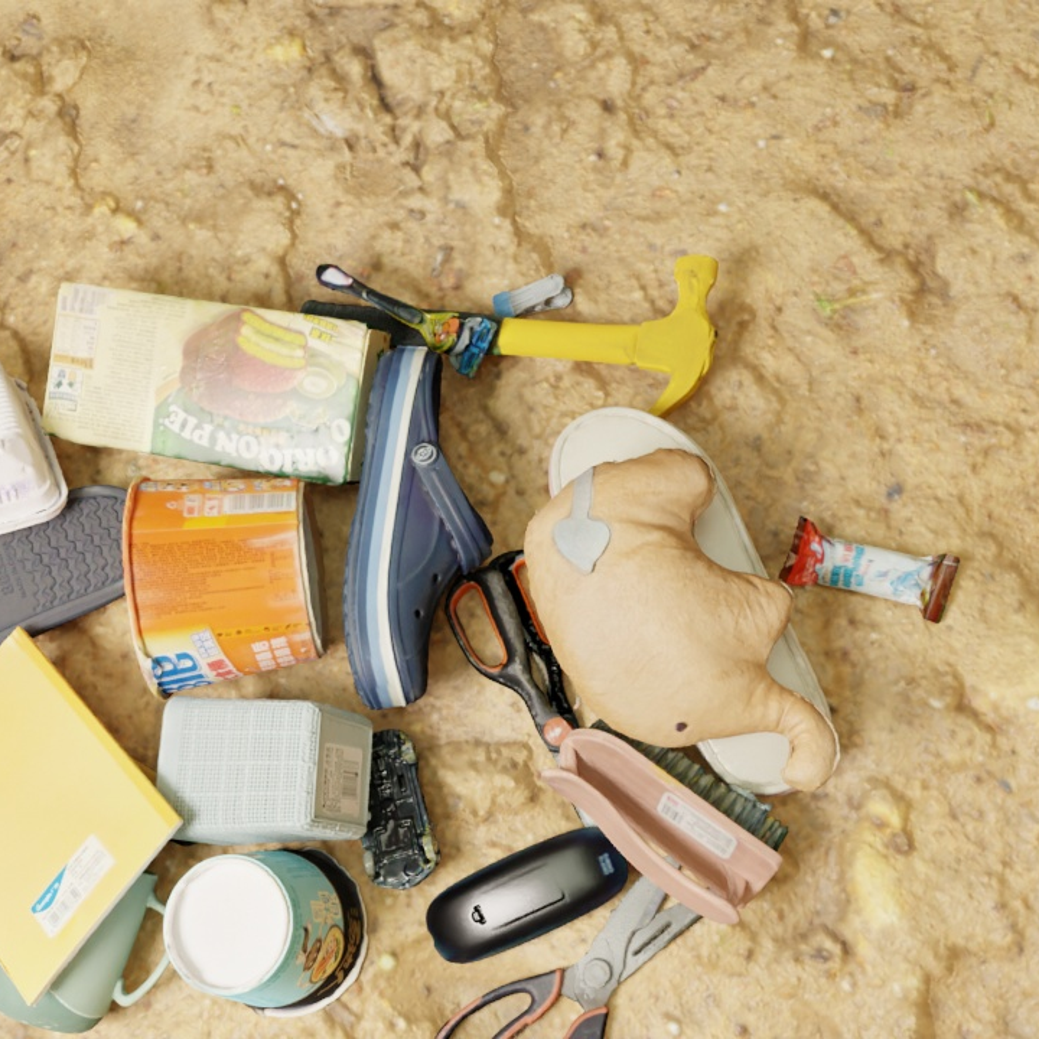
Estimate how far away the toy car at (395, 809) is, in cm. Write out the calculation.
Edge pixels: (373, 733), (410, 888)
Actual size across the view ≈ 10.3 cm
Apparent size = √((410 − 373)² + (888 − 733)²) = 159 px
Focal length ≈ 1320 px
Distance from the camera = focal length × actual size ÷ apparent size = 1320 × 10.3 ÷ 159 = 85.5 cm
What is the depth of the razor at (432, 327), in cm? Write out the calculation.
Edge pixels: (316, 277), (496, 338)
Actual size across the view ≈ 13.4 cm
Apparent size = √((496 − 316)² + (338 − 277)²) = 190 px
Distance from the camera = focal length × actual size ÷ apparent size = 1320 × 13.4 ÷ 190 = 93.1 cm
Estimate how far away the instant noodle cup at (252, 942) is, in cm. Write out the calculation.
Edge pixels: (164, 932), (366, 932)
Actual size across the view ≈ 12.4 cm
Apparent size = 366 − 164 = 202 px
Distance from the camera = focal length × actual size ÷ apparent size = 1320 × 12.4 ÷ 202 = 81.0 cm
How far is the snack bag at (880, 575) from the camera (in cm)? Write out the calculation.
Edge pixels: (790, 549), (950, 590)
Actual size across the view ≈ 10.6 cm
Apparent size = √((950 − 790)² + (590 − 549)²) = 165 px
Distance from the camera = focal length × actual size ÷ apparent size = 1320 × 10.6 ÷ 165 = 84.8 cm
